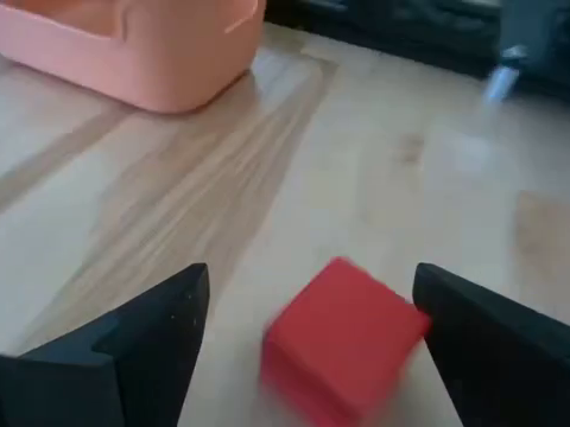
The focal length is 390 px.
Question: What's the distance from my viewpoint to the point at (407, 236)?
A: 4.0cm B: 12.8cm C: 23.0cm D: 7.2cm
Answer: B

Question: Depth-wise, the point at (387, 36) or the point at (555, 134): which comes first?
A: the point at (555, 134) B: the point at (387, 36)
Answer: A

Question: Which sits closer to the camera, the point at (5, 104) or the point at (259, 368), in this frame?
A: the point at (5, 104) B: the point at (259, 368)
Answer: B

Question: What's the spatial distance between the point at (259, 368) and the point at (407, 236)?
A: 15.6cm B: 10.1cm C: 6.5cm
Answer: C

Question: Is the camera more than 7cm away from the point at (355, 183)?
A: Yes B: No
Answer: A

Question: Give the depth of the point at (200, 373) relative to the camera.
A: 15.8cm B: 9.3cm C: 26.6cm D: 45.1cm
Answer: B

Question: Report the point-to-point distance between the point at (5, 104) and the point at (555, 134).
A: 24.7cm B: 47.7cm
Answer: A

